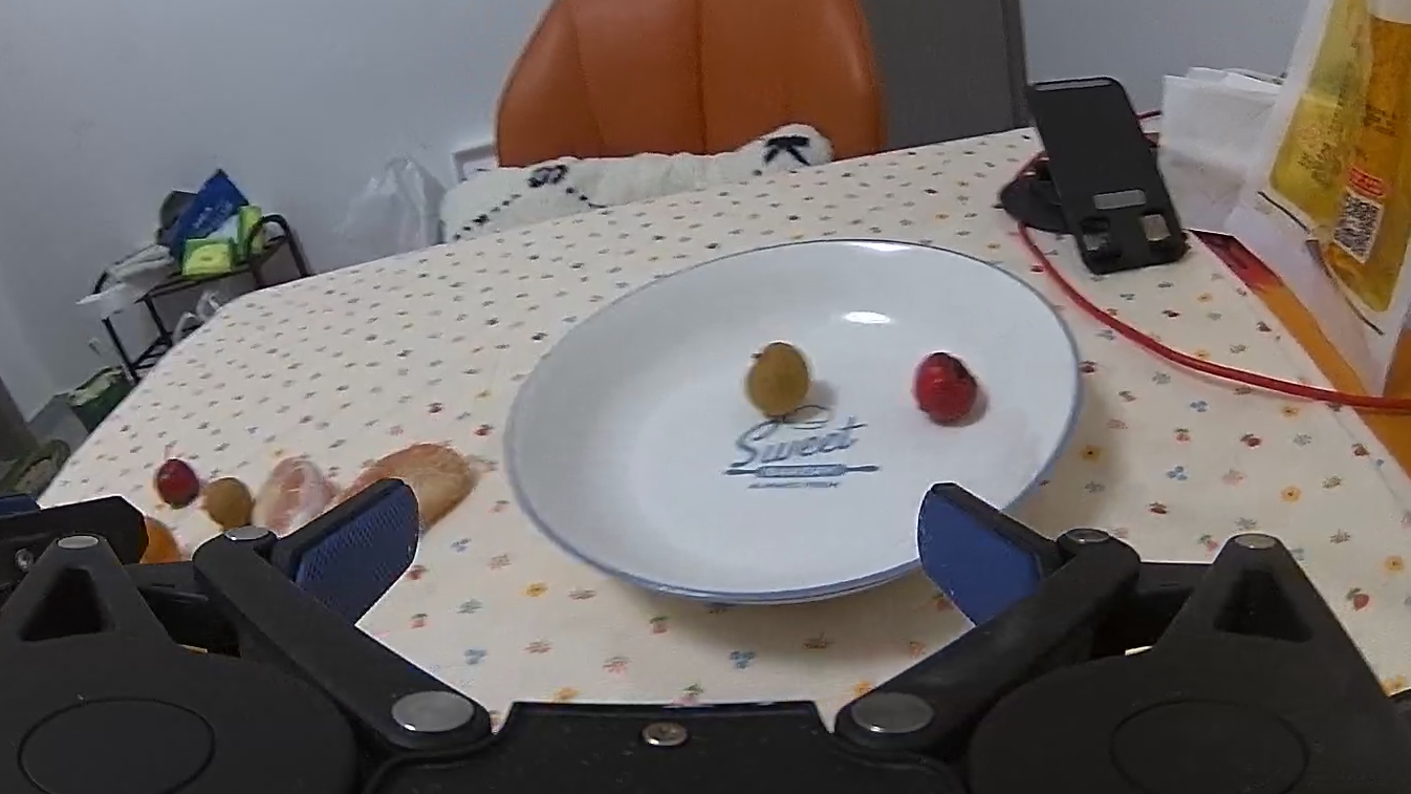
[INFO] the brown fruit located at (778, 381) aperture needed (centimeters): 2.7
[INFO] distance from the white plate located at (644, 460) to the red fruit located at (947, 390) (centimeters): 11.9
